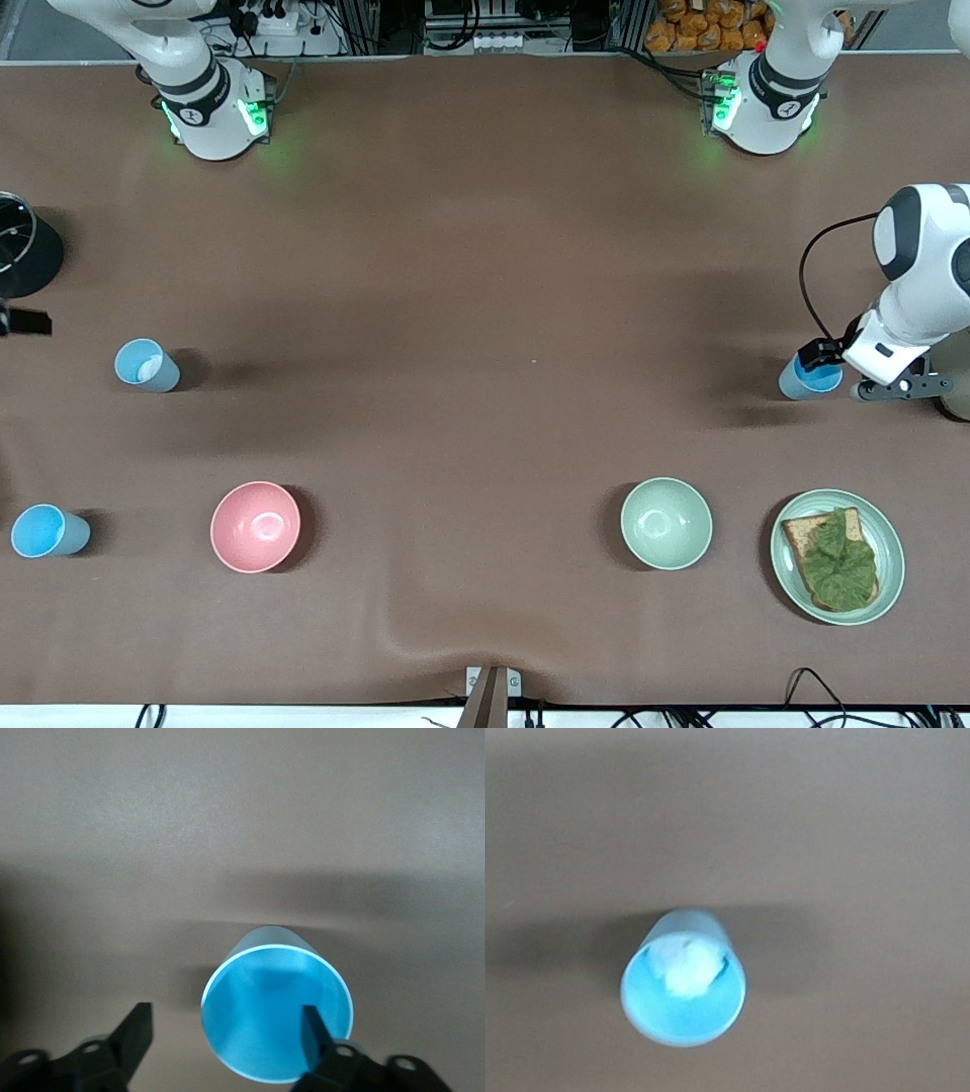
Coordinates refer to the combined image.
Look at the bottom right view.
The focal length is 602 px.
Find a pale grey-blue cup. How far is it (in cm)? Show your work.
Location: (685, 977)
Edges: (649, 1036), (724, 932)
Span in the image = √((724 - 649)² + (1036 - 932)²) = 128 px
True span ≈ 8.8 cm
Distance from the camera = focal length · true span / span in the image = 602 · 8.8 / 128 = 41.4 cm
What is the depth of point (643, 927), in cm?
44.8
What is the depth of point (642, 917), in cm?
44.4
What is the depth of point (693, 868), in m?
0.429
